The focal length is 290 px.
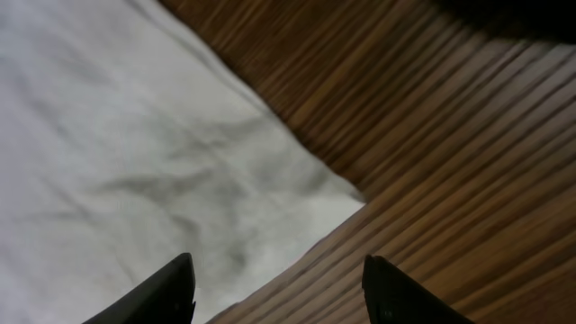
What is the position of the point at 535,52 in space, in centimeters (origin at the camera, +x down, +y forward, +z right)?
(-3.8, 10.1, 8.8)

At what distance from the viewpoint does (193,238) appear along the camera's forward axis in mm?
141

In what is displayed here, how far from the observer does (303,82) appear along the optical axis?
0.360 feet

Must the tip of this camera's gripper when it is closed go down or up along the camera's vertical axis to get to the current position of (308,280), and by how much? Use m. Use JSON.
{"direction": "down", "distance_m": 0.026}

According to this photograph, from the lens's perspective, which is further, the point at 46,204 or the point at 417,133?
the point at 46,204

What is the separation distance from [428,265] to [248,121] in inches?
4.38

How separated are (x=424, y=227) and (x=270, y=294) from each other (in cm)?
8.5

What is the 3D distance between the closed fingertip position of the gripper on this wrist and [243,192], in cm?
4.4

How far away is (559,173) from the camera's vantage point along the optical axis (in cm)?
11.8

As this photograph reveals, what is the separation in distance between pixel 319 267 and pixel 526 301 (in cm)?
10.8

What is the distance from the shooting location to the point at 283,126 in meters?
0.117

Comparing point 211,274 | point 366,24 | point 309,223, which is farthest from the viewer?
point 211,274

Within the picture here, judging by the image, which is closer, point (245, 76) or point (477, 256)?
point (245, 76)

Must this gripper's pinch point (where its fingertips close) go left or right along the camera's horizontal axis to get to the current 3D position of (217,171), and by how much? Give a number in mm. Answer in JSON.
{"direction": "left", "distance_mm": 29}

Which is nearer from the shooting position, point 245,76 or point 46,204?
point 245,76

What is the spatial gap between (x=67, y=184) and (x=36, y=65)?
5.2 centimetres

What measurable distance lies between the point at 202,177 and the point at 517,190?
0.441 ft

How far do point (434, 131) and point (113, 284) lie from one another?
0.176 m

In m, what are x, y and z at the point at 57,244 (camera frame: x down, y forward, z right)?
(0.043, 0.148, -0.117)

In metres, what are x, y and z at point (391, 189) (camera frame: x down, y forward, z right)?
(0.012, 0.126, 0.046)

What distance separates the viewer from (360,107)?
0.368ft

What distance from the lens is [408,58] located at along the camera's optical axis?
104 mm

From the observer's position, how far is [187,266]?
8.7cm

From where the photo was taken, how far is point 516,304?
0.490 feet

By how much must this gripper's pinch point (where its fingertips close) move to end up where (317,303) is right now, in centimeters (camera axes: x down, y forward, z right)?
(4.2, 6.1, 1.7)

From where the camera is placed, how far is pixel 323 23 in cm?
10.1

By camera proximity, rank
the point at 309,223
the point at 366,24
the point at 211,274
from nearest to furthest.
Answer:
the point at 366,24
the point at 309,223
the point at 211,274
